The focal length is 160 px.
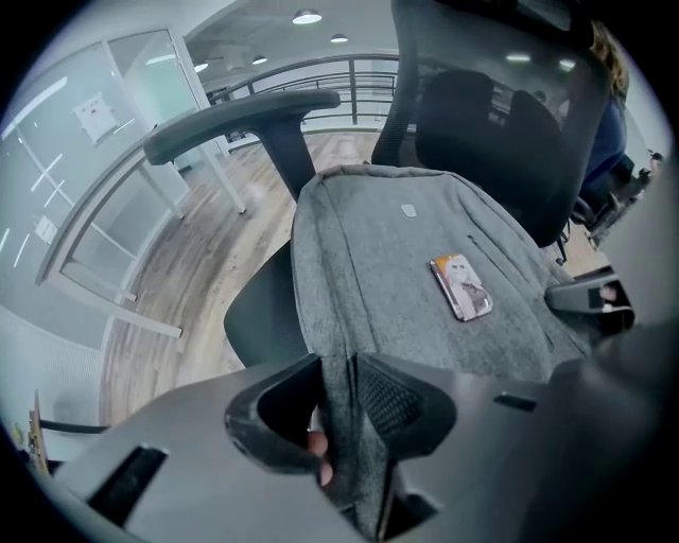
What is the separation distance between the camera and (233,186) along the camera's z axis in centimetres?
127.6

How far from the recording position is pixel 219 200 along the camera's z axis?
1.175m

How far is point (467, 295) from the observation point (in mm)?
129

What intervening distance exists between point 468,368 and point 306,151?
1.064 feet

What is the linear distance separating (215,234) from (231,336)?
1.122 metres

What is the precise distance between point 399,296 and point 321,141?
6.796ft

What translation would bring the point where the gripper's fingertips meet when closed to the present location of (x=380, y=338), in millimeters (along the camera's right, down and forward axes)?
(27, 2, 16)

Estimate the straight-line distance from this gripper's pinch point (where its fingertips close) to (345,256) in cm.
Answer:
7.9

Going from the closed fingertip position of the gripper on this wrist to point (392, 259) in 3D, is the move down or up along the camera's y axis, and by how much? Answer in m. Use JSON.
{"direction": "up", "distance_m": 0.066}

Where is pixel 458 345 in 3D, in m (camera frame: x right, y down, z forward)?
(0.111, 0.067, 0.120)

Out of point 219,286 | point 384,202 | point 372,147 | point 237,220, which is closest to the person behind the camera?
point 384,202

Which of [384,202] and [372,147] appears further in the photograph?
[372,147]

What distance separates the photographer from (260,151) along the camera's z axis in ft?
5.573

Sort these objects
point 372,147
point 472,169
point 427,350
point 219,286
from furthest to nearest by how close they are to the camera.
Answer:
point 372,147, point 219,286, point 472,169, point 427,350

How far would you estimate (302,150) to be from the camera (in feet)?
0.614

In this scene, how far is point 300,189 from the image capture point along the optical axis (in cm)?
22.0

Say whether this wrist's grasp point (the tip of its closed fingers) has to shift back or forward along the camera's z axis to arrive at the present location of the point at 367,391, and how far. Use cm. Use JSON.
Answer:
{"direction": "back", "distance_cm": 2.3}

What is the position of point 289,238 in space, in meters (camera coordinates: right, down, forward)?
(-0.270, -0.188, 0.840)

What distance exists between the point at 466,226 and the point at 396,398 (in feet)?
0.712

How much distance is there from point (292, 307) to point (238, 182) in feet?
5.698

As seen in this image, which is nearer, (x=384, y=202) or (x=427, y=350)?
(x=427, y=350)

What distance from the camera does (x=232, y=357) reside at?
1.823ft

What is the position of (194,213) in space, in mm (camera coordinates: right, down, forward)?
(-1336, -548, 1139)

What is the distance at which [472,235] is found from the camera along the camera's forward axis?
0.166m

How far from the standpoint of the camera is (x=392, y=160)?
31.0 centimetres

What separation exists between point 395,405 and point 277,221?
3.358 ft
